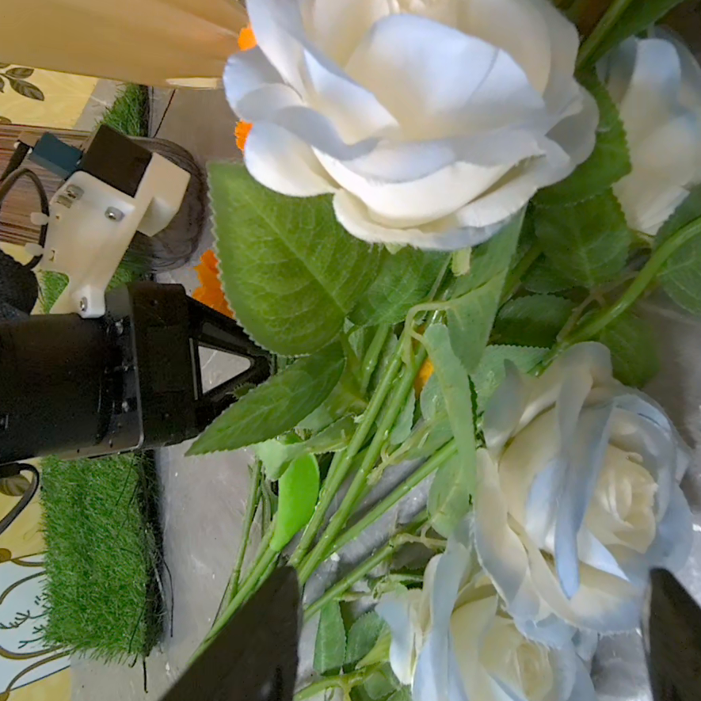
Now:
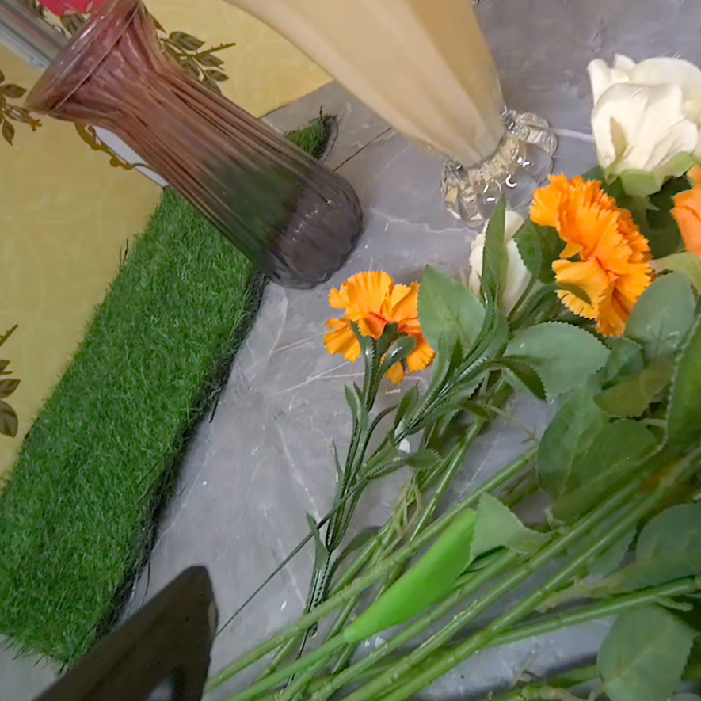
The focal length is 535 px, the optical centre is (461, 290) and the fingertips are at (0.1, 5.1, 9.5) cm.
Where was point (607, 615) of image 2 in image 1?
[434, 468]
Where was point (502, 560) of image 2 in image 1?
[337, 459]
